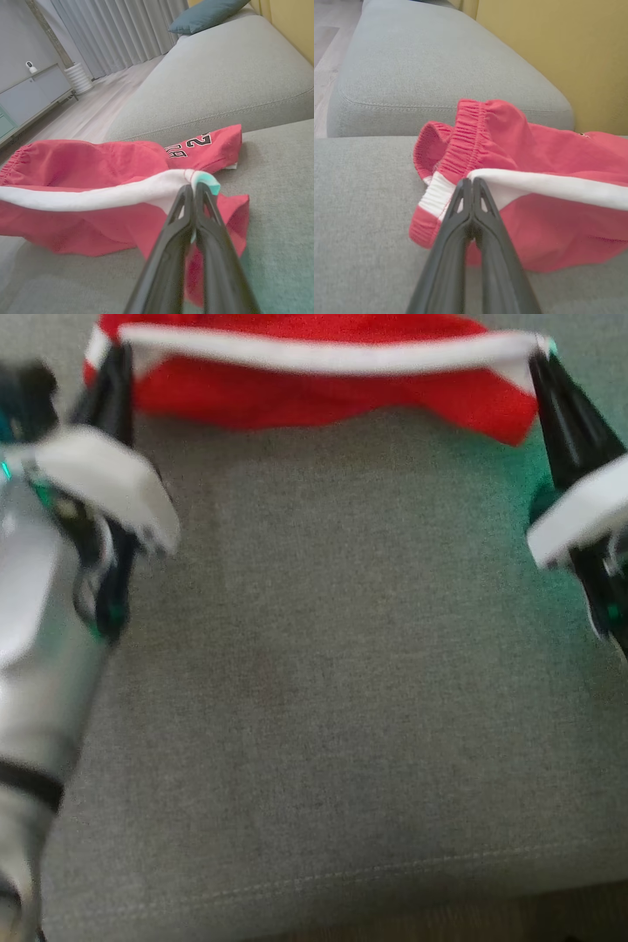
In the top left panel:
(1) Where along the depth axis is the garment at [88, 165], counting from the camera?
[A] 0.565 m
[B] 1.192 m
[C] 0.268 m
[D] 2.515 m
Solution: C
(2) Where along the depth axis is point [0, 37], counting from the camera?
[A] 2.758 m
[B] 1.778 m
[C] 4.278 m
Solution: A
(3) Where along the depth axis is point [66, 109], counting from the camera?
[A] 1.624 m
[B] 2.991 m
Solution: B
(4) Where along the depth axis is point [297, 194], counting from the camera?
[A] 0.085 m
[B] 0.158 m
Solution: B
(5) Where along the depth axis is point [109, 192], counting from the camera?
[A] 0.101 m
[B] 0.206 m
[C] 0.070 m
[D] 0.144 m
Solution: D
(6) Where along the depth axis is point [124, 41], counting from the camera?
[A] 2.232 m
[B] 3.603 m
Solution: B
